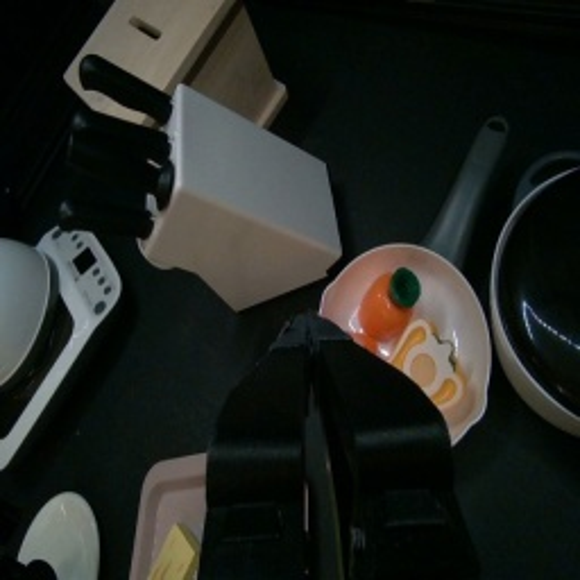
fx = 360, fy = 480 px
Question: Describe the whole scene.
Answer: A black gripper reaches over a dark surface set with kitchen items in dim light. A pale knife block with black-handled knives stands near a wooden block, and a small pink pan holds toy-like food. A larger pot with a dark lid is on the right, with a white appliance with buttons on the left and a pinkish tray holding something yellow at the bottom.

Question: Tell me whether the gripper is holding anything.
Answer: The gripper's black jaws look closed, and no object can be clearly seen held between them.

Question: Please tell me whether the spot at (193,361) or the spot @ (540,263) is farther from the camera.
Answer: the spot at (193,361)

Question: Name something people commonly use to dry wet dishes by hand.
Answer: A dish towel

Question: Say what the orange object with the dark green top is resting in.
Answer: It is resting in a small light pink pan with a grey handle.

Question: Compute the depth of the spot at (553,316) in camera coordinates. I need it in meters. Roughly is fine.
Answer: roughly 0.27 m

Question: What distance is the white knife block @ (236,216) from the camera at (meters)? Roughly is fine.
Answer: roughly 0.27 m

